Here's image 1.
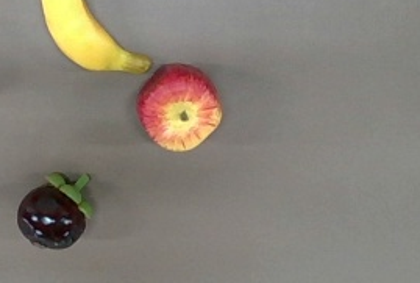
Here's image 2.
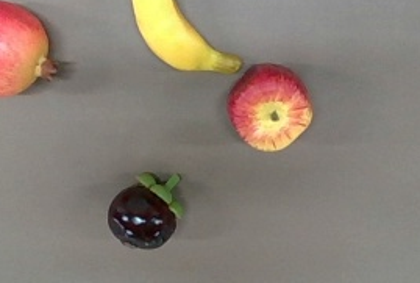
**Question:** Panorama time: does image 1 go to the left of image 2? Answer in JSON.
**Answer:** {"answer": "no"}

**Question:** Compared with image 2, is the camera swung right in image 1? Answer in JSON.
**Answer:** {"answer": "yes"}

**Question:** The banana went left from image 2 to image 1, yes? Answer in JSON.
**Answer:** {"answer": "yes"}

